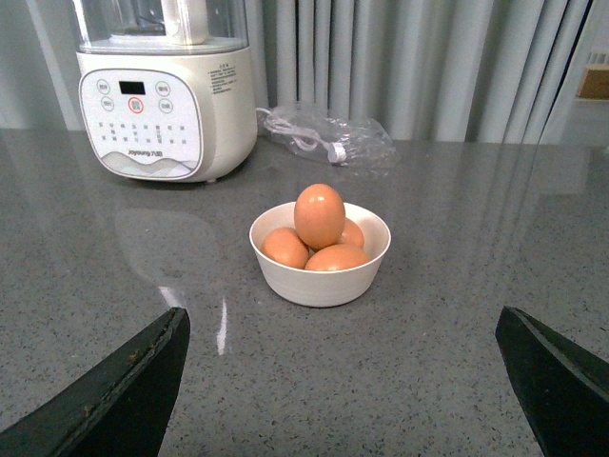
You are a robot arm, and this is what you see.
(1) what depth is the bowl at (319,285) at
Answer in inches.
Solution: 11.3
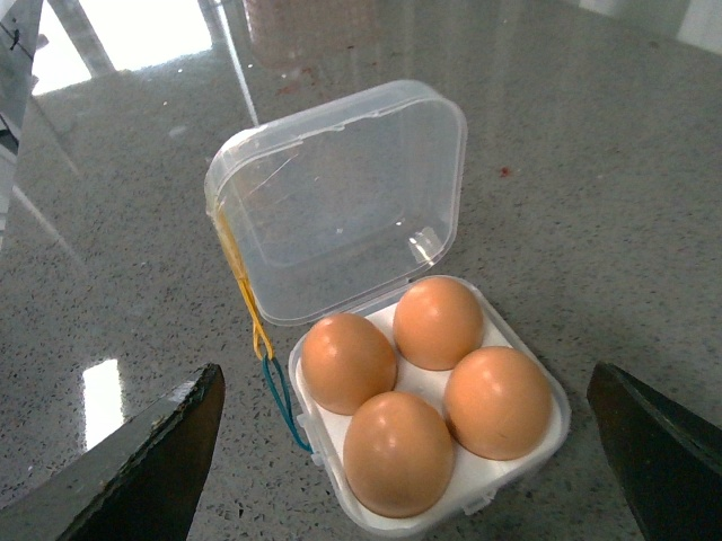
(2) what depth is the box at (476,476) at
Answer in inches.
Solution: 6.6
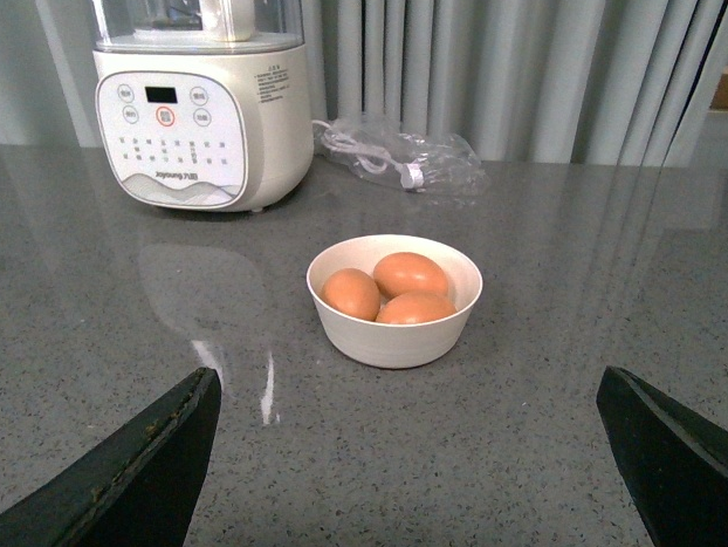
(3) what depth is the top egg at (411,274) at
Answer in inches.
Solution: 13.5
